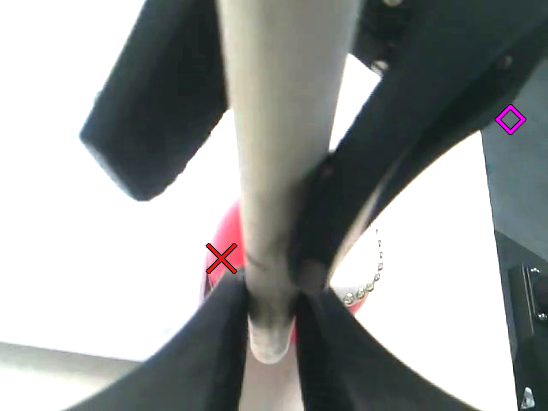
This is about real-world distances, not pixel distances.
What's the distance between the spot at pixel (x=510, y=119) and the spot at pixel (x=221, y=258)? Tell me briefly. About 316.6 cm.
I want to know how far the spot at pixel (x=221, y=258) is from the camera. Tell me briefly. 32.9 cm.
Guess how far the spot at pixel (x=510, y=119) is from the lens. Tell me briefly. Roughly 295.3 cm.
